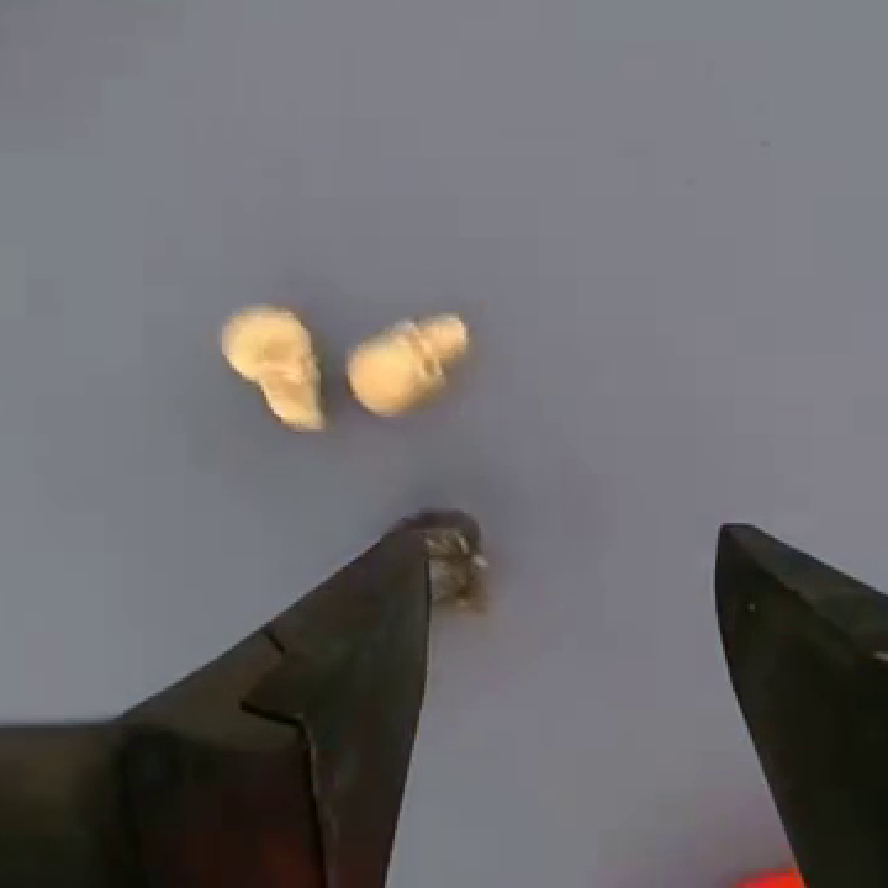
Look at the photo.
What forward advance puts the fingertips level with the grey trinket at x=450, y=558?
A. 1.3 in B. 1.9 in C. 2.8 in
B
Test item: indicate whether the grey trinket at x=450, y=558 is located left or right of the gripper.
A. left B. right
A
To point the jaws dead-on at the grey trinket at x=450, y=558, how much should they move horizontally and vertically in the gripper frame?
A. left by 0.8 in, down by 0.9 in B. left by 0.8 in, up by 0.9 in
A
